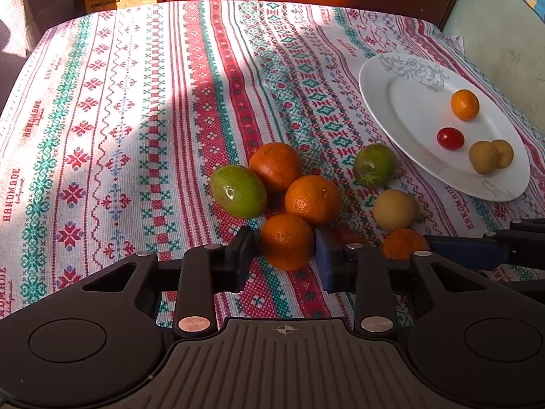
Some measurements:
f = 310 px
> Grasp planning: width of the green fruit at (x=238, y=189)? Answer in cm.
3.0 cm
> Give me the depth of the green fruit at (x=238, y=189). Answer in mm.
164 mm
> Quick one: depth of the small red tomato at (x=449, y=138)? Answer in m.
0.240 m
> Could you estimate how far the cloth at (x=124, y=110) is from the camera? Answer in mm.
211 mm
